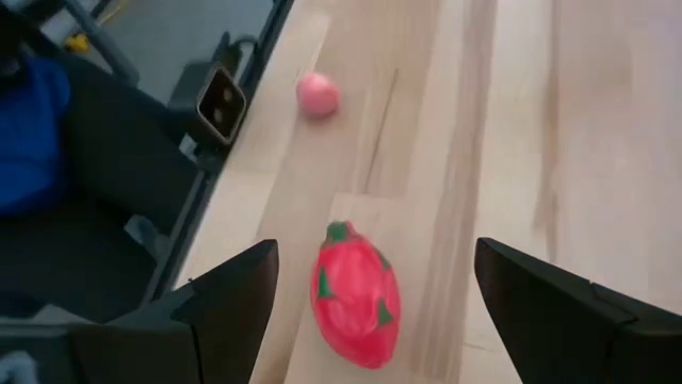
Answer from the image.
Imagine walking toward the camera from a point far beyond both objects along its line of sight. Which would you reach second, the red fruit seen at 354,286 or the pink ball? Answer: The red fruit.
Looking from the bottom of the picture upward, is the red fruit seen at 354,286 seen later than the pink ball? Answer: No.
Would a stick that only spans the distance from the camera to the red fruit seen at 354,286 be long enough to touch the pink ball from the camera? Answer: No.
